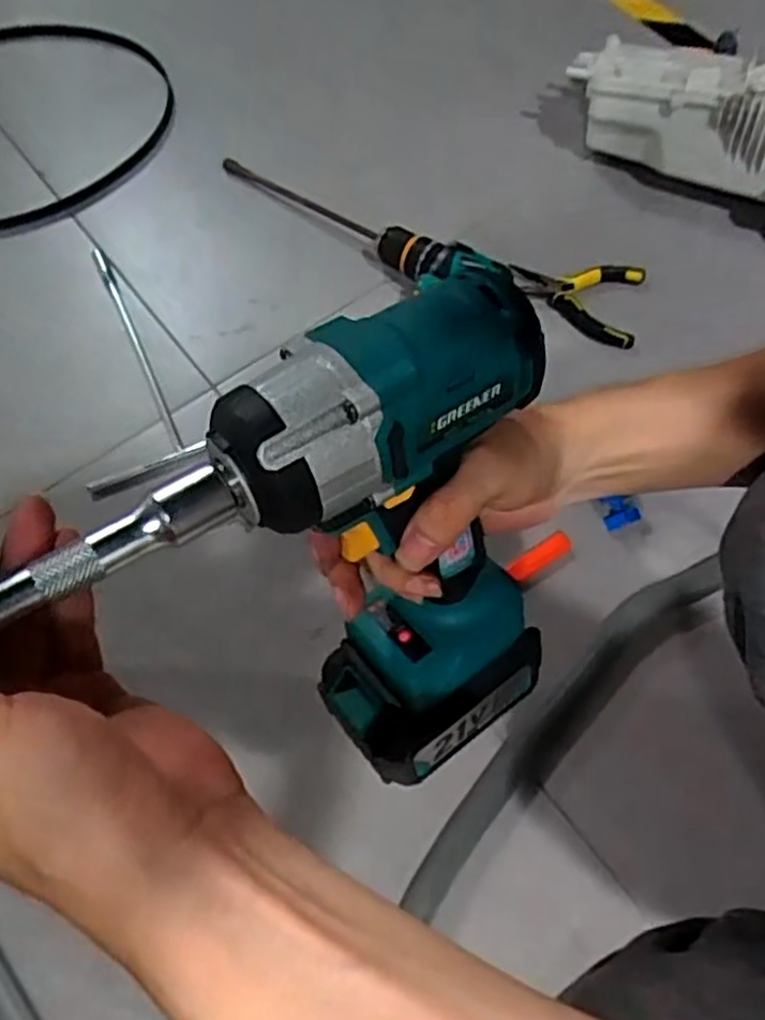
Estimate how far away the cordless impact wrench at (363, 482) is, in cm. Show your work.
Edges: (390, 228), (390, 783)
True span parallel to the image plane: about 25.0 cm
Apparent span = 783 - 228 = 555 px
Focal length: about 760 px
Distance from the camera = focal length * true span / apparent span = 760 * 25.0 / 555 = 34.2 cm
